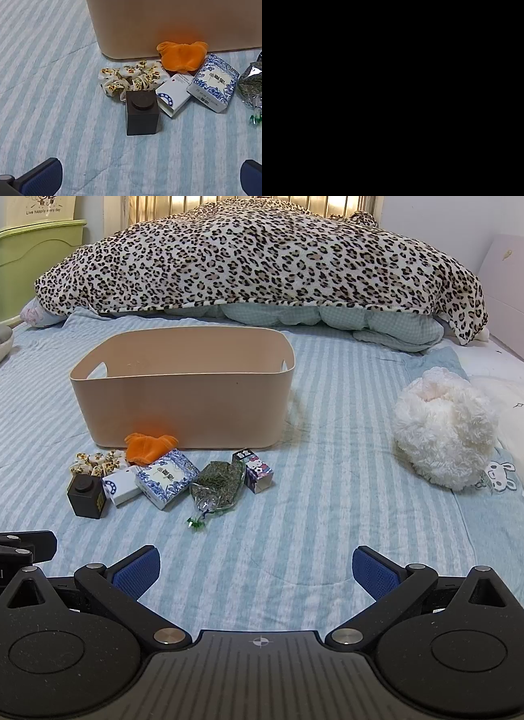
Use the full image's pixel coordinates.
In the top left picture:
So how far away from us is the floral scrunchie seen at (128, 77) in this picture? roughly 32.8 cm
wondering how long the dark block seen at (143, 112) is roughly 4.9 cm
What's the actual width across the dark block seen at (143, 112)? roughly 3.3 cm
